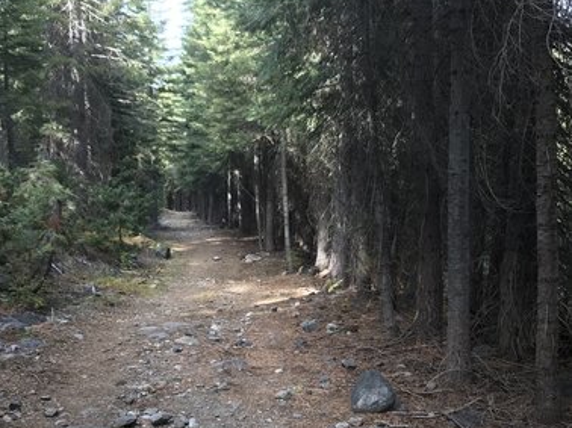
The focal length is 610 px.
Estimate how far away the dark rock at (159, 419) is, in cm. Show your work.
Edges: (143, 420), (172, 415)
Physical size: about 30.8 cm
Size in pixels = sqrt((172 - 143)^2 + (420 - 415)^2) = 29 px
Distance = focal length * physical size / size in pixels = 610 * 30.8 / 29 = 647.9 cm
